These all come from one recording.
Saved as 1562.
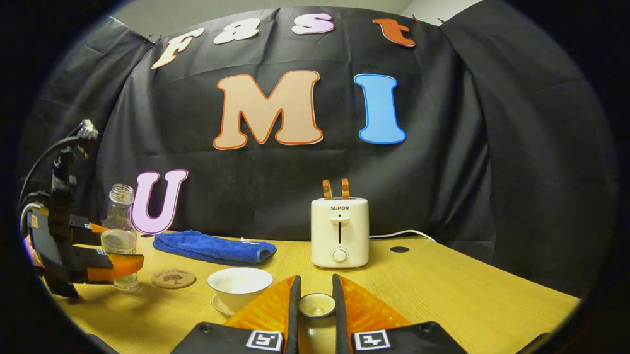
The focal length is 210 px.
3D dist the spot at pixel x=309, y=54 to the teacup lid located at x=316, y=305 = 88.5cm
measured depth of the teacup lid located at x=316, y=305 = 10.7cm
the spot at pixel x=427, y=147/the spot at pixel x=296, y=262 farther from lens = The spot at pixel x=427, y=147
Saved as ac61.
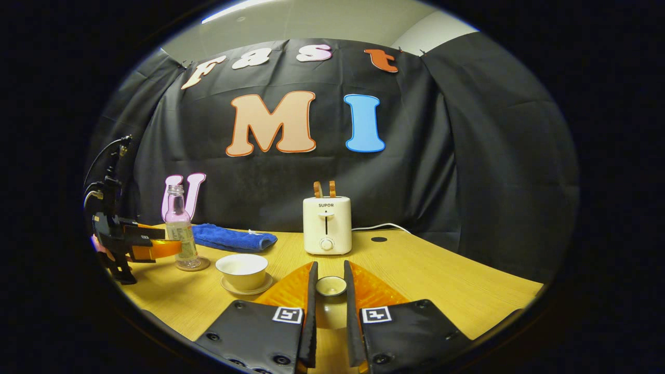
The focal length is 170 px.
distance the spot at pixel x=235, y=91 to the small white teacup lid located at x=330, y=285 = 94.9cm
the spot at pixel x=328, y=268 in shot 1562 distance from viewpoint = 43.6cm
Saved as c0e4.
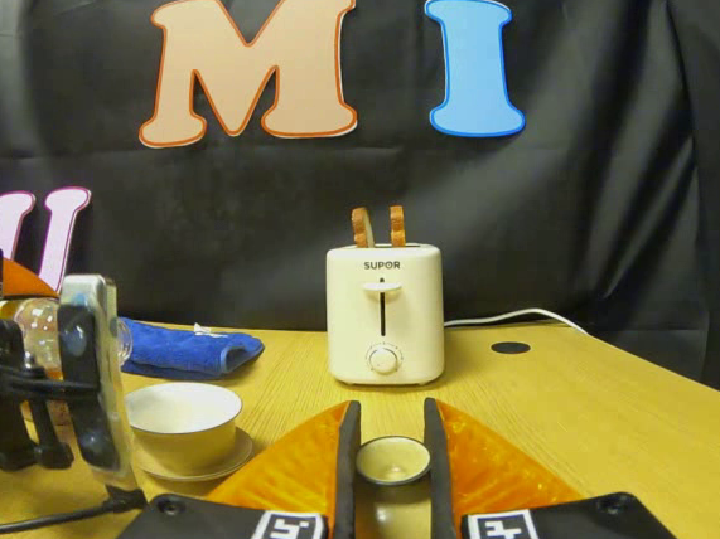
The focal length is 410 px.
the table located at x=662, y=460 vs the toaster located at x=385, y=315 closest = The table
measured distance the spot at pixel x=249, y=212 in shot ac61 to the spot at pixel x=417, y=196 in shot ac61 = 77.8cm
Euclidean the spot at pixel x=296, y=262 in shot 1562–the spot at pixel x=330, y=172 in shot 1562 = 36.4cm
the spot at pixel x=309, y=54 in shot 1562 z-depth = 68.8cm
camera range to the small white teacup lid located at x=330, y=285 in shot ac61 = 11.6cm
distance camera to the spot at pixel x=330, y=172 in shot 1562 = 70.2cm
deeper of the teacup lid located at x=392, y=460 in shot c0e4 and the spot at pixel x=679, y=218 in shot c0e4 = The spot at pixel x=679, y=218 in shot c0e4
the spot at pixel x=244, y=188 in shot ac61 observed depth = 66.9cm
